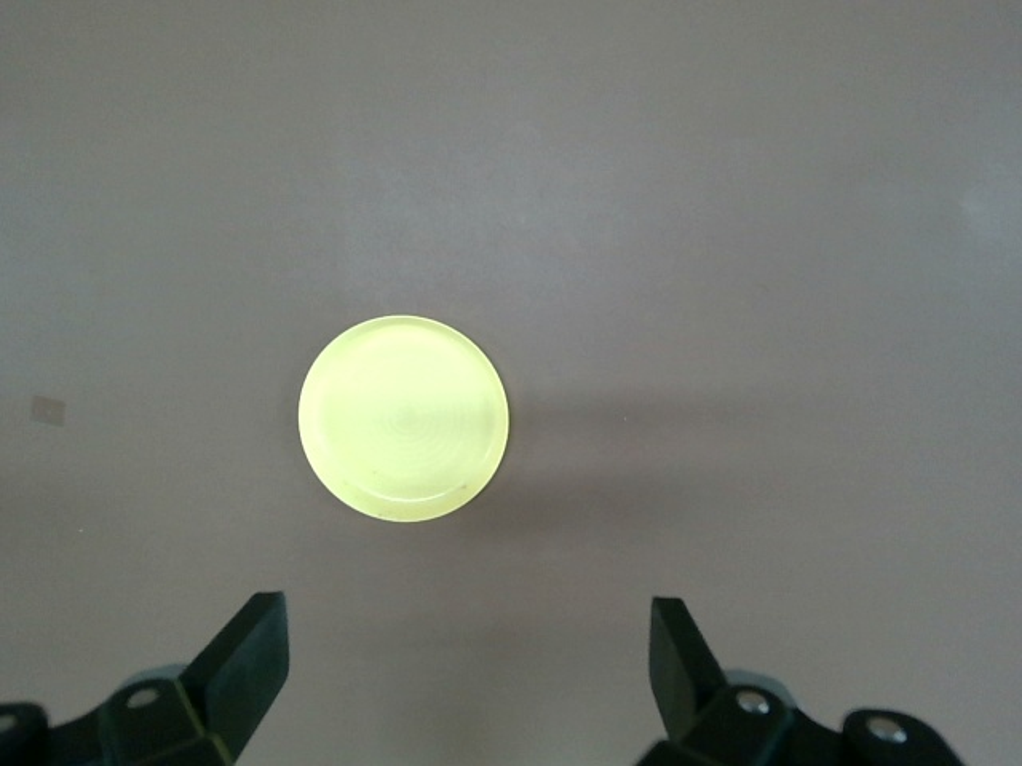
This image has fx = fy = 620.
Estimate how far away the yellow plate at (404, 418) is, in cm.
55.2
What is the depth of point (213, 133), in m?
0.531
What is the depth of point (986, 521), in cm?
57.2
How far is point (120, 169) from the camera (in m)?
0.535
